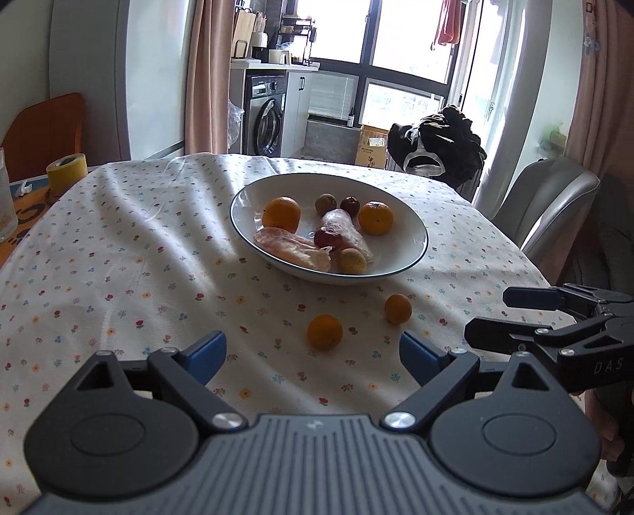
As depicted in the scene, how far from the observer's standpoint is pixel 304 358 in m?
0.204

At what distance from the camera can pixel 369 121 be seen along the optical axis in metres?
2.605

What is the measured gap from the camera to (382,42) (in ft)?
6.807

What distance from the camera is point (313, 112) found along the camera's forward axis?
2.657 m

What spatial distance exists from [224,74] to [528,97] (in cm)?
133.1

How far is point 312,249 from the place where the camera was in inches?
10.33

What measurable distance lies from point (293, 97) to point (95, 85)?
1699 millimetres

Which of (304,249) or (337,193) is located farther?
(337,193)

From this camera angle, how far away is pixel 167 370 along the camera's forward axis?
0.077m

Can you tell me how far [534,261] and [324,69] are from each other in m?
2.529

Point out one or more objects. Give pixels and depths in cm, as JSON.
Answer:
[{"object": "tablecloth", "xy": [119, 237], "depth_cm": 28.0}, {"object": "plate", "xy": [412, 229], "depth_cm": 31.4}]

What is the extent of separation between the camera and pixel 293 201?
295 millimetres

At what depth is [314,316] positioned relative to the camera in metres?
0.238

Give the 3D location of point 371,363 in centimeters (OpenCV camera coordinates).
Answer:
(4.3, 7.3, 20.7)

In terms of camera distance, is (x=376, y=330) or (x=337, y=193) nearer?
(x=376, y=330)

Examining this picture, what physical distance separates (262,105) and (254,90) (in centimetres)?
15.7

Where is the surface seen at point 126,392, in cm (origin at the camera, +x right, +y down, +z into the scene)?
(-5.0, 3.4, 6.1)

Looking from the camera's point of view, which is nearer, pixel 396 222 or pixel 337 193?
pixel 396 222
